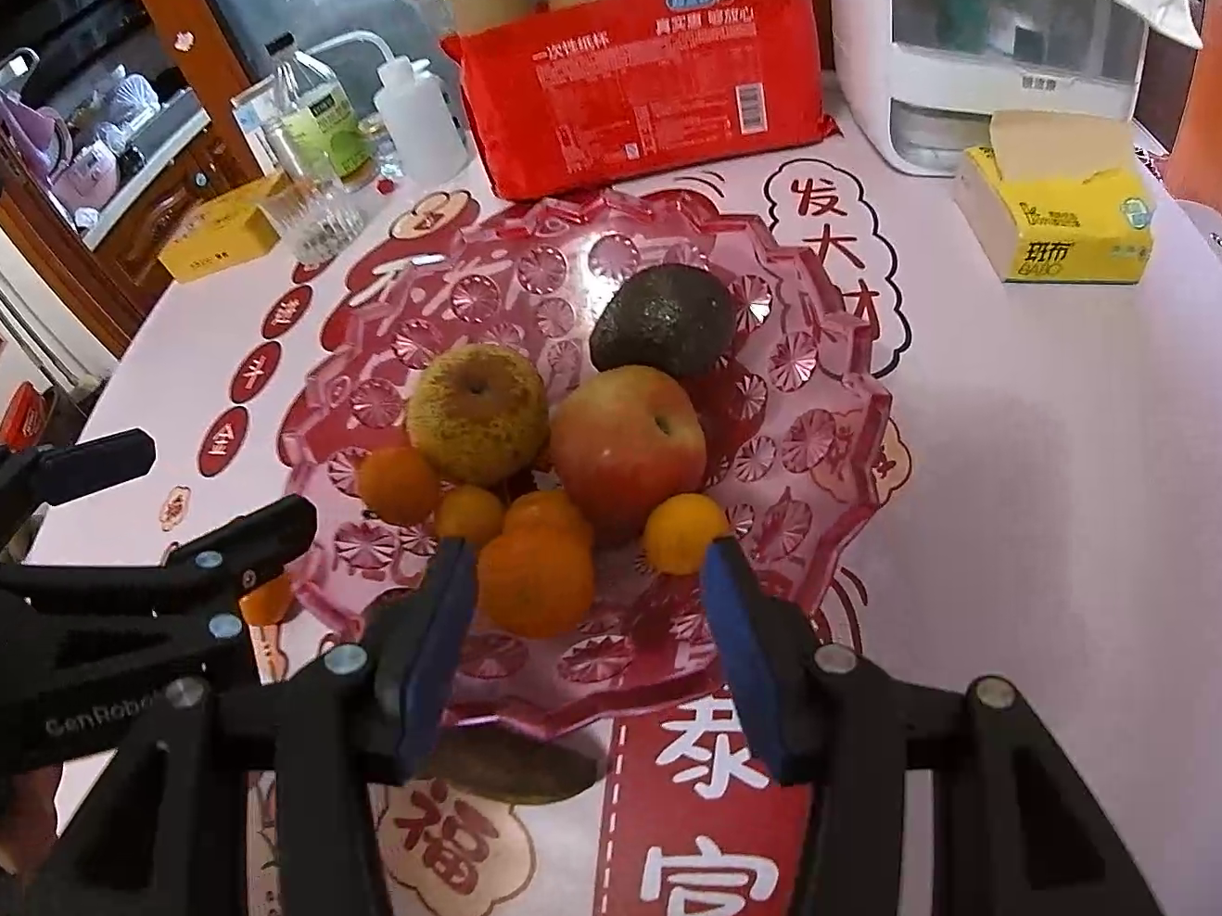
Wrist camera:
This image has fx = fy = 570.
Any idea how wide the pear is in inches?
2.7
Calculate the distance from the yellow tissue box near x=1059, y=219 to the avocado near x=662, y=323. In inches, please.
10.6
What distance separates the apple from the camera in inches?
8.7
